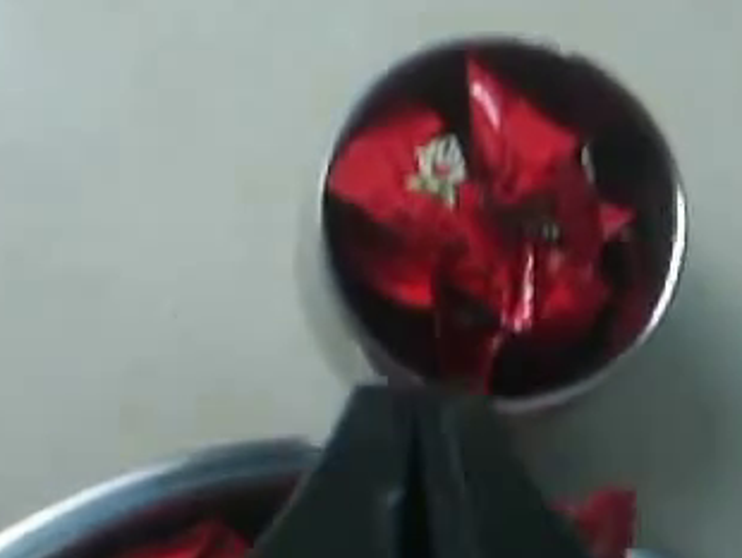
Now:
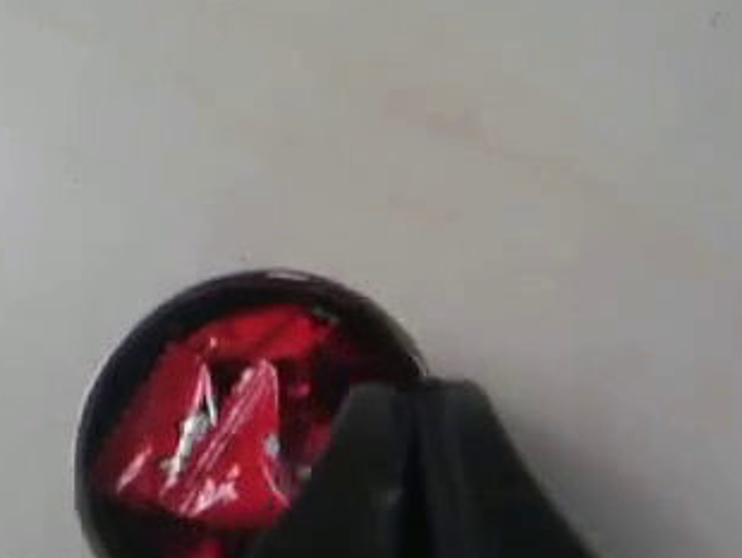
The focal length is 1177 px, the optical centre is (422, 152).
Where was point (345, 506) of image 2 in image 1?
on the gripper
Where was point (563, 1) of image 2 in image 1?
out of view
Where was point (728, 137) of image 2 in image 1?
out of view
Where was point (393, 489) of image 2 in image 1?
on the gripper
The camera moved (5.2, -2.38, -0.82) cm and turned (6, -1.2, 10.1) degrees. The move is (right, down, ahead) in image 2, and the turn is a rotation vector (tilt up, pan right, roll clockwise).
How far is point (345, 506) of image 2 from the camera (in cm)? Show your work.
Match in image 1: it moves with the camera, so can't triangulate
Depth ≈ 9.0 cm
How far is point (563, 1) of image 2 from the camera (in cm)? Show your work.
Match in image 1: out of view, so can't triangulate
Depth ≈ 33.2 cm
